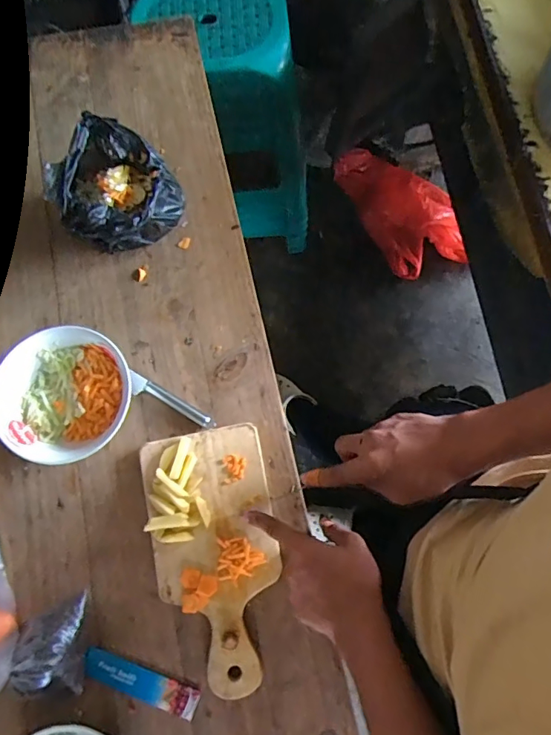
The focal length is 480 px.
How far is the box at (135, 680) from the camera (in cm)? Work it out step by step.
Edge pixels: (84, 660), (197, 707)
Actual size ~ 13.4 cm
Size in the image = sqrt((197 - 84)**2 + (707 - 660)**2) = 122 px
Depth = focal length * actual size / size in the image = 480 * 13.4 / 122 = 52.7 cm
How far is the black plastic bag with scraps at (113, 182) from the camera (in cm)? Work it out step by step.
Edge pixels: (68, 145), (178, 224)
Actual size ~ 17.7 cm
Size in the image = sqrt((178 - 68)**2 + (224 - 145)**2) = 135 px
Depth = focal length * actual size / size in the image = 480 * 17.7 / 135 = 62.9 cm
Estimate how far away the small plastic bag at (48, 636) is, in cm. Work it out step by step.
Edge pixels: (79, 593), (79, 694)
Actual size ~ 10.7 cm
Size in the image = 694 - 593 = 101 px
Depth = focal length * actual size / size in the image = 480 * 10.7 / 101 = 50.9 cm
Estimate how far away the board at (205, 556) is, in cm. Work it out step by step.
Edge pixels: (193, 433), (240, 699)
Actual size ~ 30.6 cm
Size in the image = sqrt((240 - 193)**2 + (699 - 433)**2) = 270 px
Depth = focal length * actual size / size in the image = 480 * 30.6 / 270 = 54.4 cm
